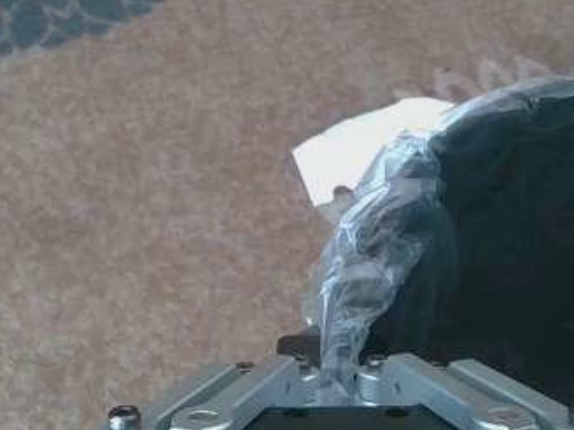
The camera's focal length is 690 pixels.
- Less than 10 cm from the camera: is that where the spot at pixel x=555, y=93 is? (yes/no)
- No
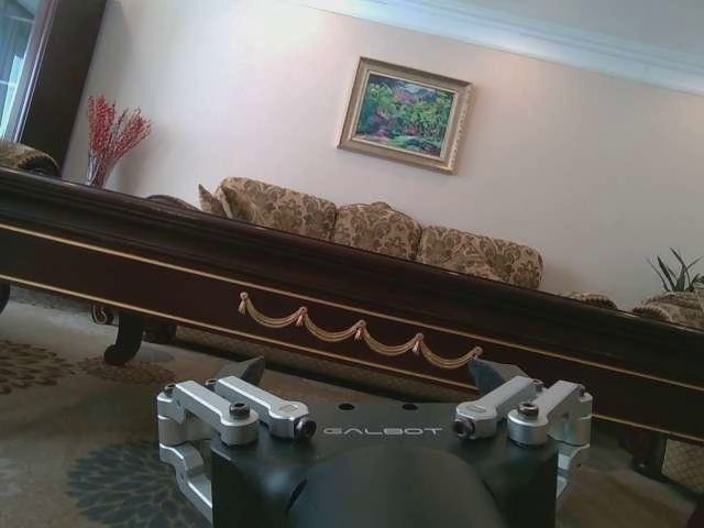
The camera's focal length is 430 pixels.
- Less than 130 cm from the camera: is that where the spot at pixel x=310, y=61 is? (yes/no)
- No
